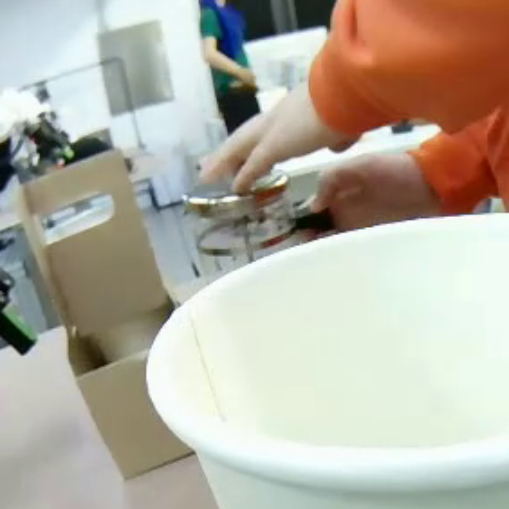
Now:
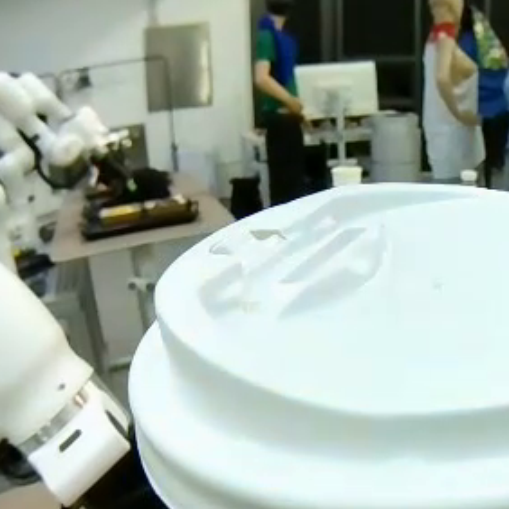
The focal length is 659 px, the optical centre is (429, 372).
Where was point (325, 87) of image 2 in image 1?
[280, 59]
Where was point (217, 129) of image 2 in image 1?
[182, 121]
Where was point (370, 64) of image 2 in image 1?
[322, 30]
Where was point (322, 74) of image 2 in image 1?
[275, 48]
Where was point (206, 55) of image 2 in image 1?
[161, 51]
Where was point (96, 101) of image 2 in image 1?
[58, 113]
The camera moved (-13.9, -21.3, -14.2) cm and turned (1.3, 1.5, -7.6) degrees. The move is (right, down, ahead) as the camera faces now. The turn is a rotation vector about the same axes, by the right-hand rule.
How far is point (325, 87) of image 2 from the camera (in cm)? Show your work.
In image 1: (280, 59)
Lens distortion: too large to triangulate
Depth by eye ~ 453.8 cm
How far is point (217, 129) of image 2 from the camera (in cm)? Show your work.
In image 1: (182, 121)
Lens distortion: too large to triangulate
Depth by eye ~ 563.9 cm
